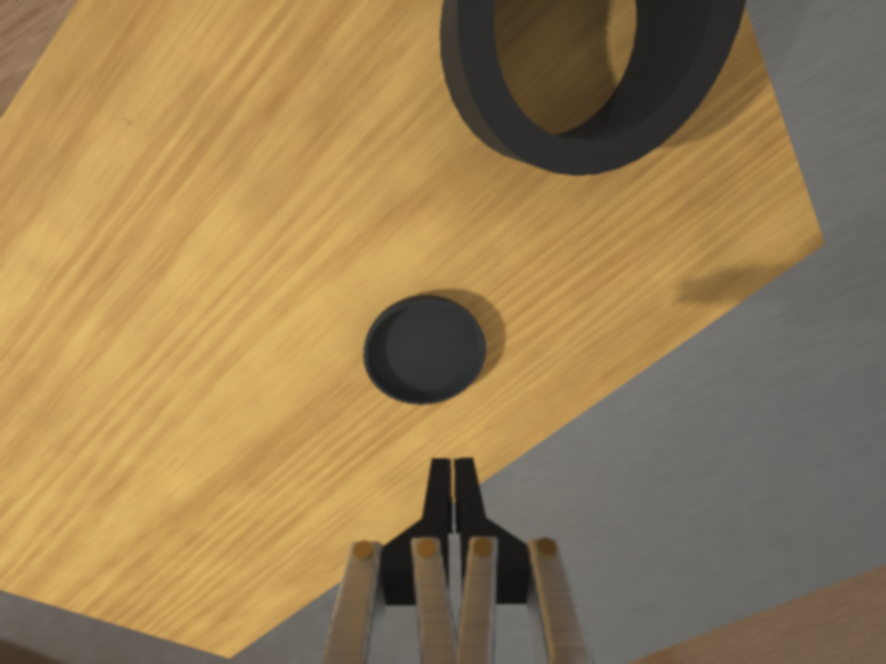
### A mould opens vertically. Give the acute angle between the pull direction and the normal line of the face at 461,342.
about 0 degrees

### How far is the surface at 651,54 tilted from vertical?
about 0 degrees

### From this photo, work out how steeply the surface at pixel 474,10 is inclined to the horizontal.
about 0 degrees

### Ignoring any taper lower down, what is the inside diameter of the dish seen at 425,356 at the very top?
about 67 mm

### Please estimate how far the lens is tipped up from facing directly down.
about 29 degrees

